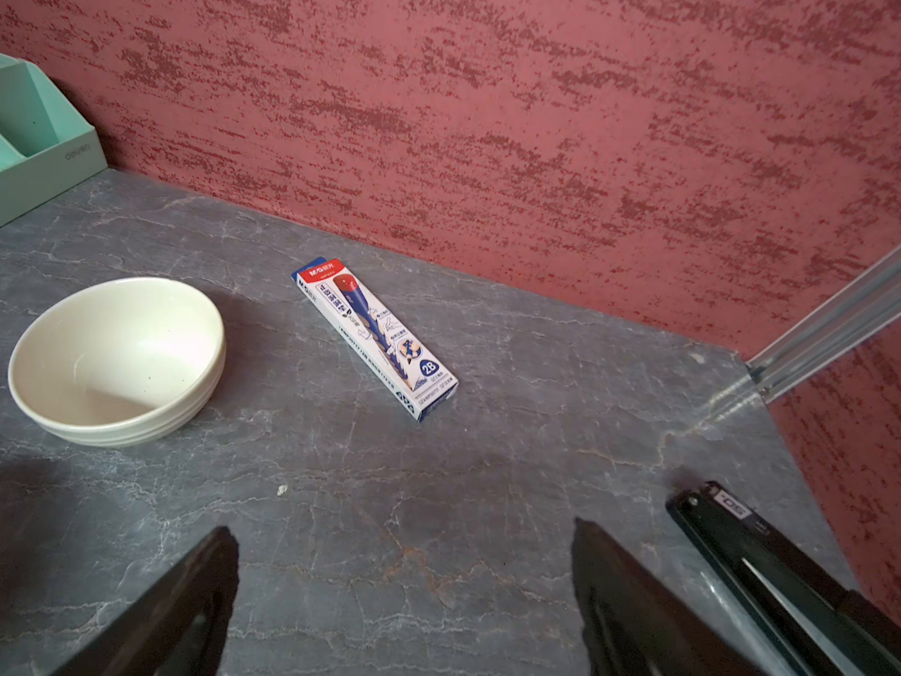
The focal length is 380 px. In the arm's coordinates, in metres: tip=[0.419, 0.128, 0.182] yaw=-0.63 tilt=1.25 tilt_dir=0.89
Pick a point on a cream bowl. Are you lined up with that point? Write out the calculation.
Cream bowl: at (117, 362)
Going straight down, the gripper lands at: (354, 649)
Gap right in the image: about -0.190 m
Gap up in the image: about 0.149 m
Image right, in the arm's axes = (cos(yaw), sin(yaw)) = (cos(-0.63), sin(-0.63)) = (0.808, -0.589)
Image up, in the arm's axes = (-sin(yaw), cos(yaw)) = (0.589, 0.808)
Move = gap right * image right + gap up * image up = -0.190 * (0.808, -0.589) + 0.149 * (0.589, 0.808) = (-0.066, 0.232) m
New position = tip + move = (0.419, 0.128) + (-0.066, 0.232) = (0.353, 0.360) m
Distance to move = sqrt((-0.066)^2 + 0.232^2) = 0.241 m
Lined up (within 0.02 m)? 0.241 >= 0.02, so no
